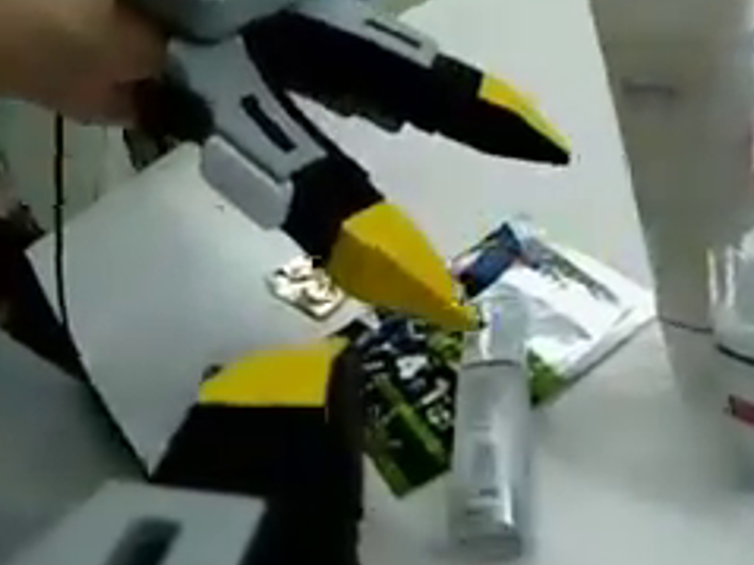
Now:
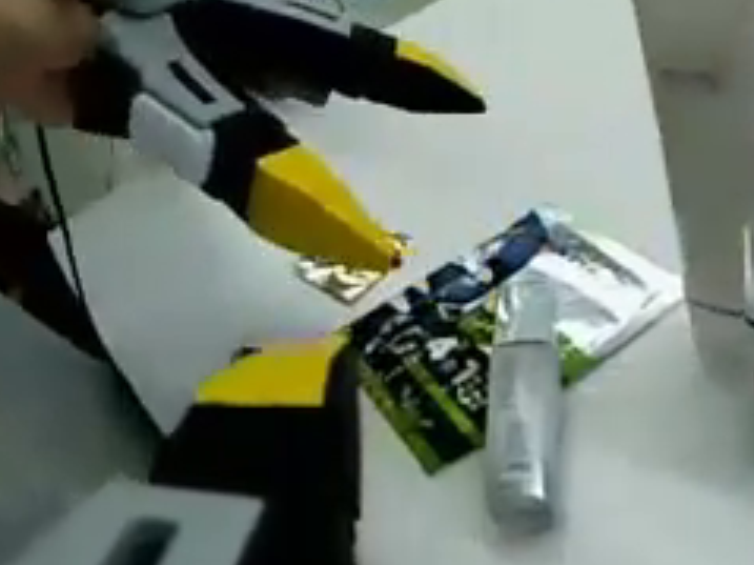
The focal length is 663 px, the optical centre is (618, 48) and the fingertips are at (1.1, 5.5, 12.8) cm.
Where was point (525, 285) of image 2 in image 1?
[496, 301]
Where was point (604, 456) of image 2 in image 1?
[574, 479]
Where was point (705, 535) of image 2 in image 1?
[678, 561]
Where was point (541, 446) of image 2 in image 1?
[509, 470]
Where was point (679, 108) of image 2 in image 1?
[642, 123]
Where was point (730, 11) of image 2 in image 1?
[696, 18]
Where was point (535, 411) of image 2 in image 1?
[504, 433]
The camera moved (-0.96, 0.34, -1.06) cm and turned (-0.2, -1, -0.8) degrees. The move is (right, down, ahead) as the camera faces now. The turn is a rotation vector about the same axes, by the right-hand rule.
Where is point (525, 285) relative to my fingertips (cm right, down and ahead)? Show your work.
In image 1: (496, 301)
Lens distortion: too large to triangulate
Depth by eye ≈ 31.8 cm
Right of the camera ≈ -4.7 cm
Down from the camera ≈ 12.0 cm
Offset = (right, down, depth) − fingertips = (-4.7, 12.0, 31.8) − (1.1, 5.5, 12.8) = (-5.8, 6.5, 19.0) cm
Between the fingers? no
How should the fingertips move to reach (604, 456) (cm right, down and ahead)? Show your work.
In image 1: (574, 479)
Lens distortion: too large to triangulate
Depth by eye ≈ 23.7 cm
Right of the camera ≈ -0.6 cm
Down from the camera ≈ 16.9 cm
Offset = (right, down, depth) − fingertips = (-0.6, 16.9, 23.7) − (1.1, 5.5, 12.8) = (-1.7, 11.4, 10.9) cm
Between the fingers? no
